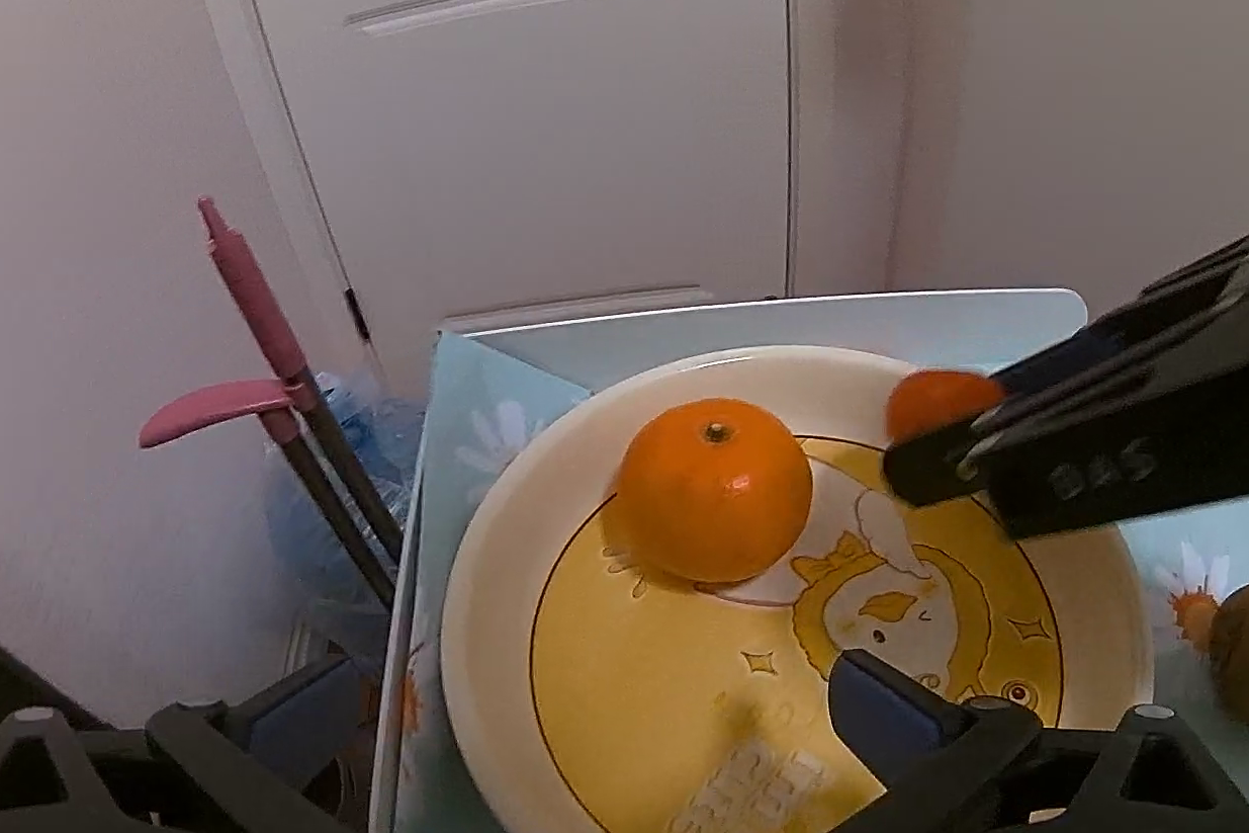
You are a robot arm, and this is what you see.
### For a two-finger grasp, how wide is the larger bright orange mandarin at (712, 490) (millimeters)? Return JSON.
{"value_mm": 58}

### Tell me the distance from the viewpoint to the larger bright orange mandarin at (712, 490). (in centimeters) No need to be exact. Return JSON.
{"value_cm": 21}

